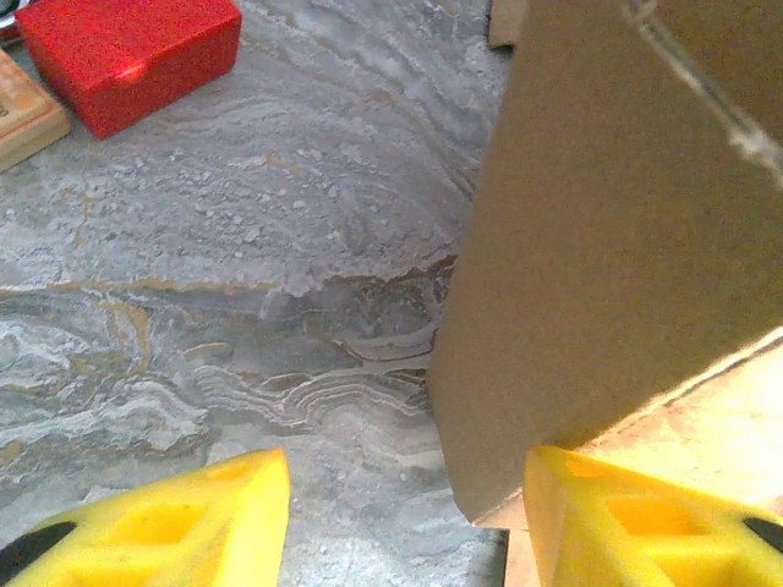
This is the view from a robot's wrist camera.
the box at pixel (x=618, y=280) offset left or right of the jaws (cm): right by 3.0
the red block at pixel (x=118, y=60) horizontal side vs hand: left
the red block at pixel (x=118, y=60) along-axis offset from the gripper tips (cm): 9.0
Aim at the box at pixel (x=618, y=280) image vertical direction: up
